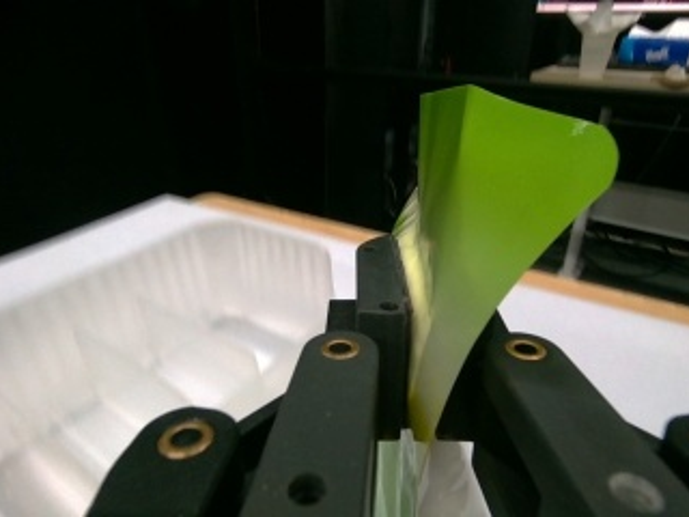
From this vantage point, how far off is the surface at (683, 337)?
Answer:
About 14.6 in
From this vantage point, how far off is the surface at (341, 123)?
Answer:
About 57.7 in
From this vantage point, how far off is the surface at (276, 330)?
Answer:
About 15.6 in
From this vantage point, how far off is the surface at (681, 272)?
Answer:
About 64.0 in
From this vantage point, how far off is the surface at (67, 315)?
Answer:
About 12.7 in
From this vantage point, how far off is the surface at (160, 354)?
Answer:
About 14.6 in
